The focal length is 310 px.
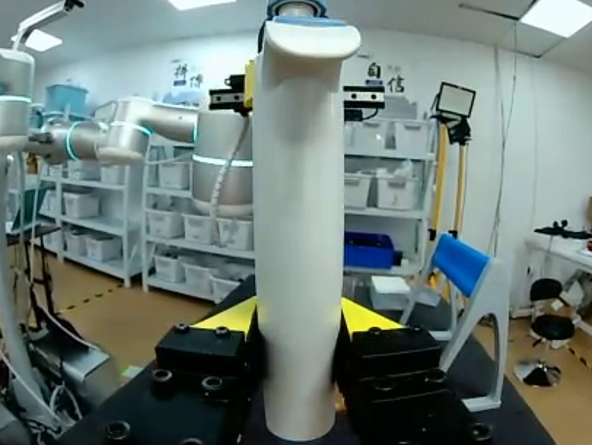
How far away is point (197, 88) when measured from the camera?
2.816 m

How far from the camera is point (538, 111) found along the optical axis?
223.4cm

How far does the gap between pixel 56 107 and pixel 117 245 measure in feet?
5.788

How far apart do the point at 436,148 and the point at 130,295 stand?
2819 millimetres

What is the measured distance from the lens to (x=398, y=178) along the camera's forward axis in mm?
2005

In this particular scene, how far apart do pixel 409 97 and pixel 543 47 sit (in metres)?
1.645

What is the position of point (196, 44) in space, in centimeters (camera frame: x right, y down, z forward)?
(-109.0, -187.5, 277.6)

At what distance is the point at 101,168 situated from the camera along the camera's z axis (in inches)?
108.64

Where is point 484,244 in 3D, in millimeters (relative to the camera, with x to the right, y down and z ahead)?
(1758, 248, 2494)

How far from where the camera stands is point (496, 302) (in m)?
0.363

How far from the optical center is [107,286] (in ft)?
8.247

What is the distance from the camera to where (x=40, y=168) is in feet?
9.247

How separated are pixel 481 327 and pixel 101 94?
4.810 meters

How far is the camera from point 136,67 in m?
2.929

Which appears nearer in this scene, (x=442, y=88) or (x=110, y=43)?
(x=442, y=88)

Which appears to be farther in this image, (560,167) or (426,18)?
(560,167)

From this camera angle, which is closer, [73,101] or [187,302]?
[187,302]

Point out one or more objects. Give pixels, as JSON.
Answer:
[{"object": "white pipette", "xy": [296, 212]}]
